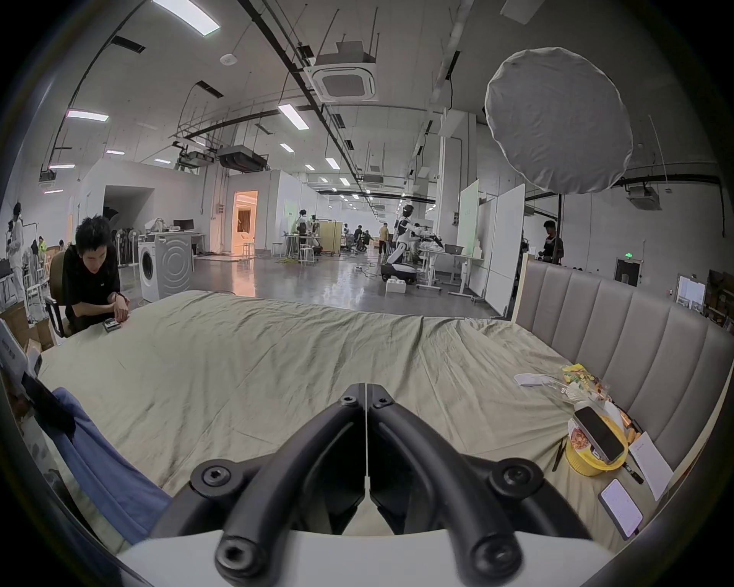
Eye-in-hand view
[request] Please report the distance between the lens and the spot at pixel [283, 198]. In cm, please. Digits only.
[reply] 643.1
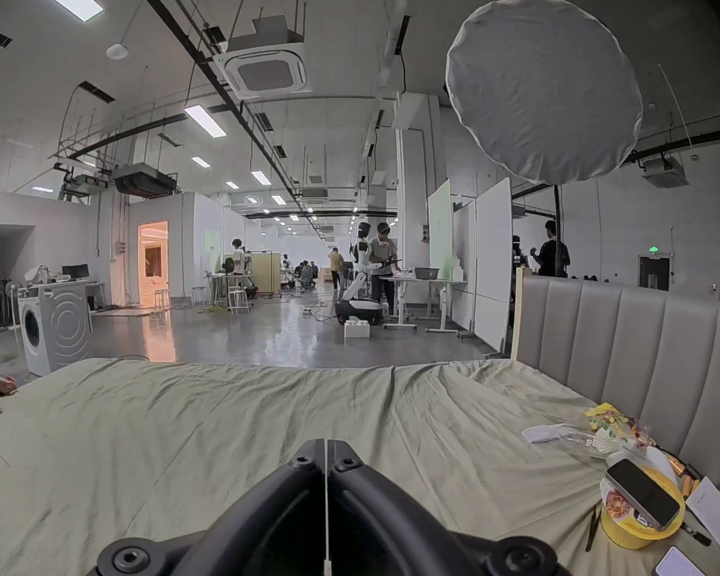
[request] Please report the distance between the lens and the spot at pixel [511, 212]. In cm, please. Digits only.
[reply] 242.2
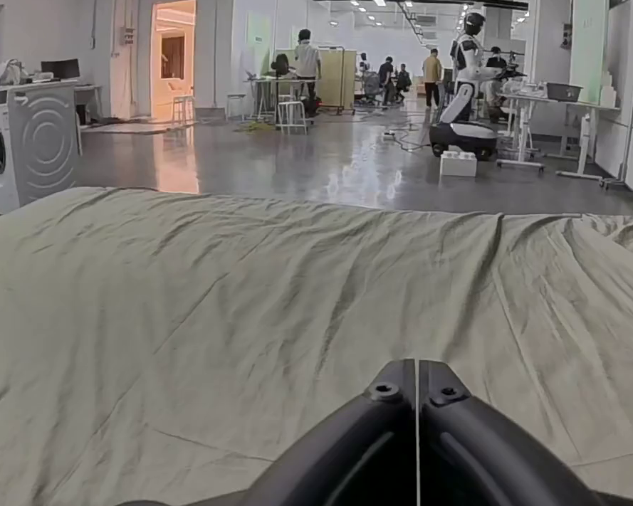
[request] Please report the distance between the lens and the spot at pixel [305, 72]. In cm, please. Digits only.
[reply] 619.8
